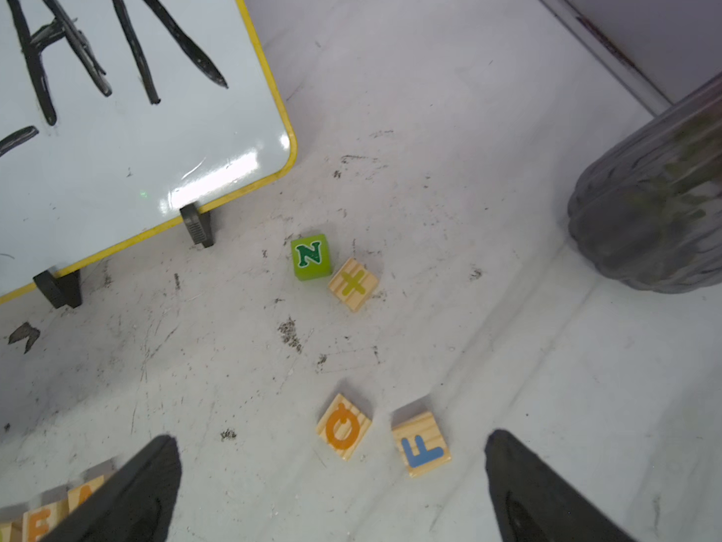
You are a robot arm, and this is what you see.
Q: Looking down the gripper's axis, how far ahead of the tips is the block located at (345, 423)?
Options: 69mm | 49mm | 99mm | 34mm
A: 99mm
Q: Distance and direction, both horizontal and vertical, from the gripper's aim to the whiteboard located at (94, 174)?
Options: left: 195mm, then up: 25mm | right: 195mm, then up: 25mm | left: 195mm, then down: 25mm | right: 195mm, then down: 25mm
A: left: 195mm, then up: 25mm
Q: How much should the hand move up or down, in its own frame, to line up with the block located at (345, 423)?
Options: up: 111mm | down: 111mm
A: down: 111mm
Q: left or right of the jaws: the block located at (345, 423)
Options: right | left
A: right
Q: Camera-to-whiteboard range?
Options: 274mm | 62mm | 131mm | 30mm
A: 274mm
